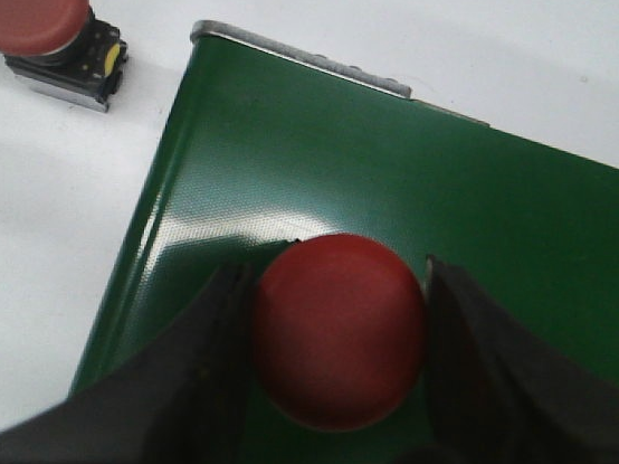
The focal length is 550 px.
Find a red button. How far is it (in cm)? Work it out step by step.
Location: (339, 308)
Edge pixels: (339, 235), (339, 429)
Apparent size = 429 - 235 = 194 px
True size: about 4.0 cm
Distance = focal length * true size / apparent size = 550 * 4.0 / 194 = 11.3 cm
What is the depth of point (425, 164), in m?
0.20
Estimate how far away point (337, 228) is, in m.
0.19
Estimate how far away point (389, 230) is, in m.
0.19
